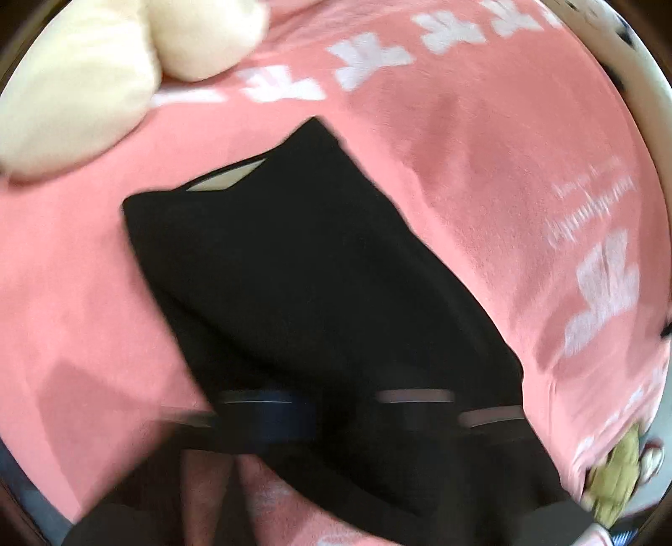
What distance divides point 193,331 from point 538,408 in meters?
0.564

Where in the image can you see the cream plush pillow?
(80,93)

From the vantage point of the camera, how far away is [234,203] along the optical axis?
0.450ft

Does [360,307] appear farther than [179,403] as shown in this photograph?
Yes

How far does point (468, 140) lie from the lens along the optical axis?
296mm

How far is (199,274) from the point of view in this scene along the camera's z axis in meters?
0.109

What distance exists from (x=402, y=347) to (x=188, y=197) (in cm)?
15.2

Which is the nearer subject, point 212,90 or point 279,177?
point 279,177

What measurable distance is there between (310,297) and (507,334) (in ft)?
1.283

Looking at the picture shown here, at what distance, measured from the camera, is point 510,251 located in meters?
0.342

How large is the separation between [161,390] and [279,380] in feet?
0.187

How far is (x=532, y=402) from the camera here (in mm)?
342

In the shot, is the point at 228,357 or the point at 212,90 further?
the point at 212,90

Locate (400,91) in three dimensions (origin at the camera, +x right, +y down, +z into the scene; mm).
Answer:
(89, -267, 287)

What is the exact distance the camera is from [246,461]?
95mm

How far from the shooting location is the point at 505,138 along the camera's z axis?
281 millimetres

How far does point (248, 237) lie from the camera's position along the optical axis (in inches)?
5.14

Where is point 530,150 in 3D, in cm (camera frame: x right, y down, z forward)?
(29.6, -19.8, 27.7)
